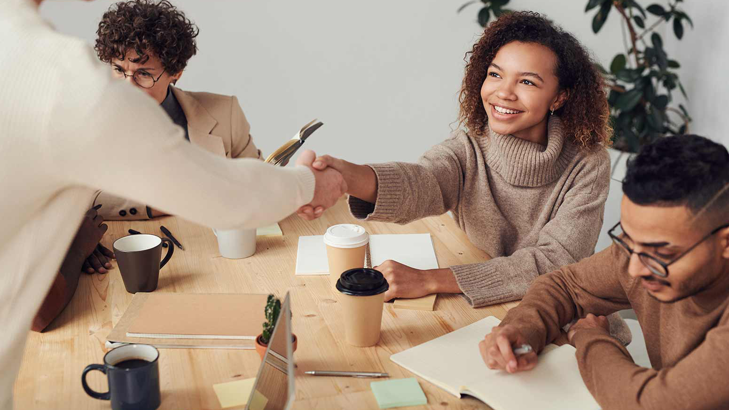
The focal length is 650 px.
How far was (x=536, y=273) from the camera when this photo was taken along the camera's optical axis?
1.45 meters

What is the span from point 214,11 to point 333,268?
2534 mm

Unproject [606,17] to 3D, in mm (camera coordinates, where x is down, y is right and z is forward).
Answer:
(-981, 1264, 3418)

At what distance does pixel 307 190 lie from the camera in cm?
115

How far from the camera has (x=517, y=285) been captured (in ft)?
4.58

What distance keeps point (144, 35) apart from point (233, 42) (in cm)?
157

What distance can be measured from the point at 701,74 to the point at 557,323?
3.16 m

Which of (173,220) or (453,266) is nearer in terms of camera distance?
(453,266)

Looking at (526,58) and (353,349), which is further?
(526,58)

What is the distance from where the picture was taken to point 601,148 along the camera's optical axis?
1.68m

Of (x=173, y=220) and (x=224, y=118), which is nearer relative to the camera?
(x=173, y=220)

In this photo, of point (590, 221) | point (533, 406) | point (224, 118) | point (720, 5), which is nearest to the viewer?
point (533, 406)

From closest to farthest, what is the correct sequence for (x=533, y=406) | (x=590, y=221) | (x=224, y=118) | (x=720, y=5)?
(x=533, y=406)
(x=590, y=221)
(x=224, y=118)
(x=720, y=5)

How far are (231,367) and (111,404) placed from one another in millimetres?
198

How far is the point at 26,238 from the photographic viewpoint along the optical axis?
857 mm

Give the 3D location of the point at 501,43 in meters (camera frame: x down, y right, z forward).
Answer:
(-0.43, 0.36, 1.72)

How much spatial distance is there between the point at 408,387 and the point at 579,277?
46cm

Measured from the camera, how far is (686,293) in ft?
3.32

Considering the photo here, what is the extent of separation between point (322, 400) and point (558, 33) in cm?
113

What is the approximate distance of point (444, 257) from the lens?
161 centimetres

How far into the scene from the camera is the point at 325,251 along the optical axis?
1587mm

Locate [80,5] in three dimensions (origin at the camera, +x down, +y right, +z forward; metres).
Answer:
(-1.01, -1.44, 3.32)

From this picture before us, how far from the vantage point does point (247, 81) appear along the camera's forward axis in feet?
12.0
